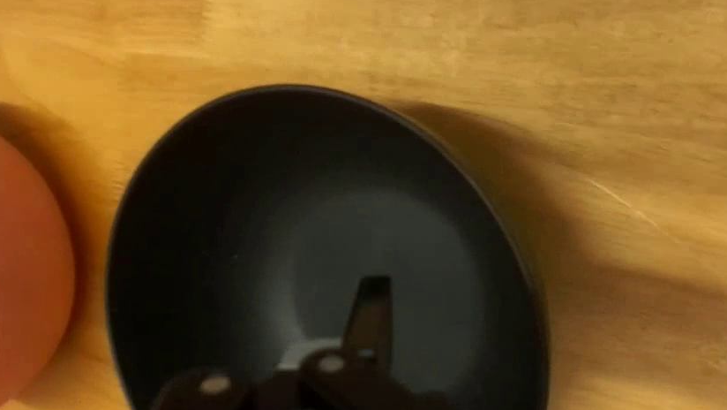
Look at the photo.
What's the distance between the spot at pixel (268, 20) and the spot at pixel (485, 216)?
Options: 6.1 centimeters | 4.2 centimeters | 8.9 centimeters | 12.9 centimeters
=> 12.9 centimeters
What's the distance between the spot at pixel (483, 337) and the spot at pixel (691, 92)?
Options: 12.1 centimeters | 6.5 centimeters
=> 12.1 centimeters
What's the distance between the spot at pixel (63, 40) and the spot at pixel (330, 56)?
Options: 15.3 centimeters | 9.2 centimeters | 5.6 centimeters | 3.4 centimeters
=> 15.3 centimeters
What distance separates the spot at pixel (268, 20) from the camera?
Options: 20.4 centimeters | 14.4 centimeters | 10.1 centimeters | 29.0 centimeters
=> 29.0 centimeters
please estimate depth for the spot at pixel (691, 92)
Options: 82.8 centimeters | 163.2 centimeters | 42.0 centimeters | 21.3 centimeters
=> 21.3 centimeters
